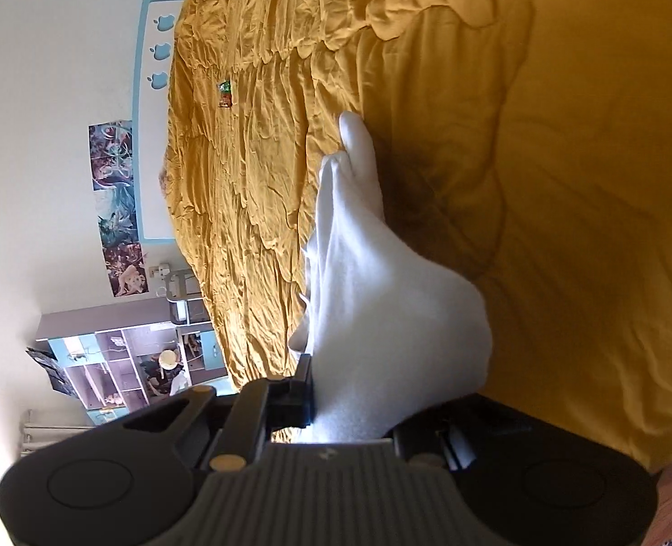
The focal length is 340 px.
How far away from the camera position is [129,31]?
4.005 feet

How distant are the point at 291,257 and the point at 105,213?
1883 mm

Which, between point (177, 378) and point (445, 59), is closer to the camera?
point (445, 59)

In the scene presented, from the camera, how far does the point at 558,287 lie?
0.12m

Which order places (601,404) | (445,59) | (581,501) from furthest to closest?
(445,59)
(601,404)
(581,501)

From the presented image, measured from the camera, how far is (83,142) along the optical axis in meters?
1.45

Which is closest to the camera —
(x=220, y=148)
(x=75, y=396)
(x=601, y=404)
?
(x=601, y=404)

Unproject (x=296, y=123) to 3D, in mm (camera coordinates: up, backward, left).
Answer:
(205, -433, 53)

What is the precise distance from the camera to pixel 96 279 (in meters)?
1.94

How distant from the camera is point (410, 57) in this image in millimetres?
193

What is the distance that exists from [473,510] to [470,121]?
17.4cm

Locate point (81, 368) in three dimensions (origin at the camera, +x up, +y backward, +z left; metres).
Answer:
(-0.729, -2.024, 1.983)

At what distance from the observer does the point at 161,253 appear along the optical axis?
2.09 metres

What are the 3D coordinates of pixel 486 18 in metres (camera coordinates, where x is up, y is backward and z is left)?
(0.133, -0.127, -0.079)

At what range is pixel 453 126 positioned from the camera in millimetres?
171

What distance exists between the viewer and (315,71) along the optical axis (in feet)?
1.17

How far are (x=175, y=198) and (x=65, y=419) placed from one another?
103.05 inches

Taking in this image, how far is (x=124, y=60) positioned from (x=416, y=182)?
6.447 feet

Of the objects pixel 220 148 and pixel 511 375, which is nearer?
pixel 511 375

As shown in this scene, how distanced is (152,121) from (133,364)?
6.023ft

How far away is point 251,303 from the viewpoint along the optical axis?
770 millimetres

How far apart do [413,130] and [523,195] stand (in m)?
0.10
